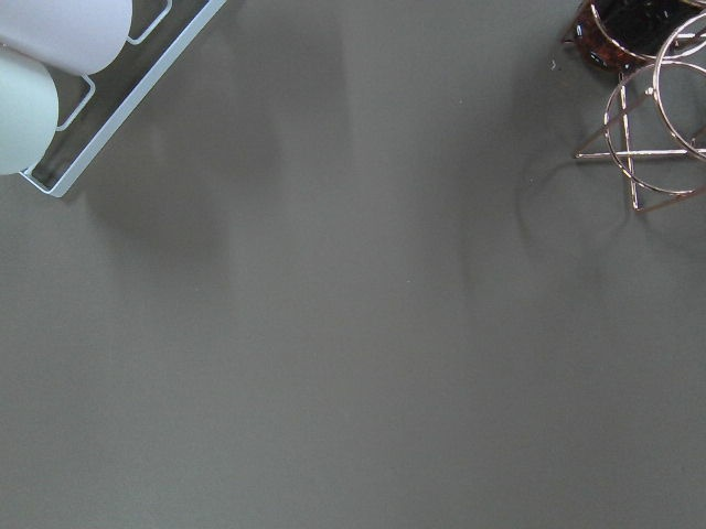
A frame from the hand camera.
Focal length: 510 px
1. How far do you reckon the surface at (595,33) is from the surface at (17,447)?
Somewhere around 51.2 centimeters.
2. How far back from the lens is the surface at (150,348)?
Roughly 38.3 centimeters from the viewpoint.
3. What's the as-the-crow-flies distance from the surface at (457,230) to the surface at (150,348)?
About 24.5 centimeters.
4. How far from the camera would you say the surface at (129,74) is?
Roughly 39.9 centimeters from the viewpoint.
5. I want to know how far the surface at (17,447) is from the camera.
It's about 38.0 centimeters away.
